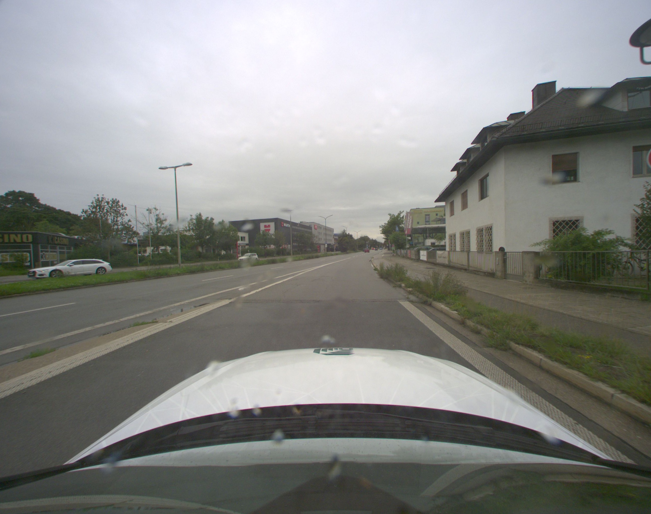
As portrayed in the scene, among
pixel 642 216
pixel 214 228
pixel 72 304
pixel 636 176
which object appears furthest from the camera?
pixel 214 228

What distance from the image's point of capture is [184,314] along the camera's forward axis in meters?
6.17

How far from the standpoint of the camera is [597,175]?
11302 mm

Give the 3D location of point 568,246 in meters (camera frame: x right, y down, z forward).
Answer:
(7.95, -0.31, 8.10)

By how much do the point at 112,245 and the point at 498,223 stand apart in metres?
39.2

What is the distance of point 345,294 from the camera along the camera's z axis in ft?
29.9

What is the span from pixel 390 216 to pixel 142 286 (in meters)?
66.2

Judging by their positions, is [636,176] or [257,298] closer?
[257,298]

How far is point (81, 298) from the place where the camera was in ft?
29.5

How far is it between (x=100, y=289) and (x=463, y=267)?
1877cm

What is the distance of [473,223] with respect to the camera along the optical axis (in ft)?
56.3

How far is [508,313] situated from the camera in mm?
4987

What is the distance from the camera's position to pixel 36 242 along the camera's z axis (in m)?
26.6

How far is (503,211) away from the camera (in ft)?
41.0

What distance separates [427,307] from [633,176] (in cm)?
1276

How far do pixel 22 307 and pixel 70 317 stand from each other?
3.10 metres

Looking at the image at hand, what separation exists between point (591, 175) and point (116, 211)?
145ft

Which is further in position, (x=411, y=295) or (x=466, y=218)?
(x=466, y=218)

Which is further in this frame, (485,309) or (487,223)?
(487,223)

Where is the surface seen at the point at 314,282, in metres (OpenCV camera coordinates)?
(-0.80, 1.39, 12.67)

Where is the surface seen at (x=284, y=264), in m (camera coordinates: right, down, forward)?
(-5.47, 1.04, 29.06)

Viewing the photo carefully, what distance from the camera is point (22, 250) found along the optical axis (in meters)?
24.4

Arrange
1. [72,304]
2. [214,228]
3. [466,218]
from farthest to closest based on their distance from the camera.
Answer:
[214,228], [466,218], [72,304]
